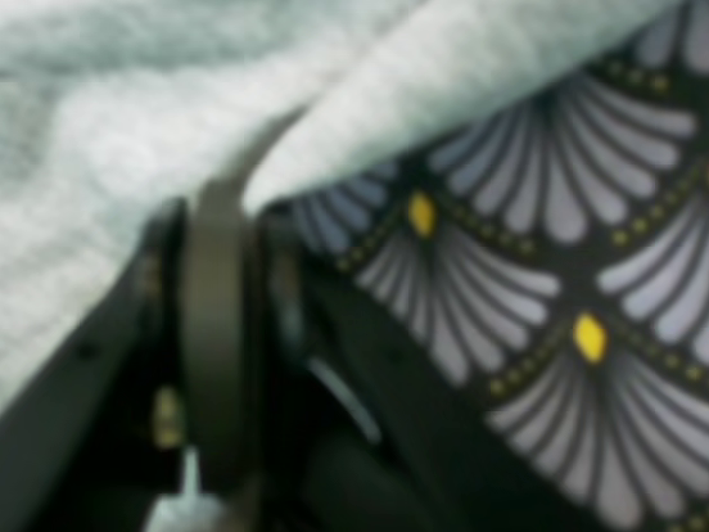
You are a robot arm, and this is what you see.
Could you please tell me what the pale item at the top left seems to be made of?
It seems to be made of soft, heathered knit fabric.
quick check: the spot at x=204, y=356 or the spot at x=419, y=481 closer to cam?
spot at x=419, y=481
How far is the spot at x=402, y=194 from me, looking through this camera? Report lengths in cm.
10.7
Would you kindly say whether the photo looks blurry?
Yes, it looks blurry.
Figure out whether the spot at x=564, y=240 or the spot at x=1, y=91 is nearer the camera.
spot at x=564, y=240
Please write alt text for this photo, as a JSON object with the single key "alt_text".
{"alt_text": "Blurry close-up of a dark gripper against pale grey fabric, beside a black surface with a fan-shaped pattern and yellow accents."}
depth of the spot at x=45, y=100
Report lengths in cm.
12.9
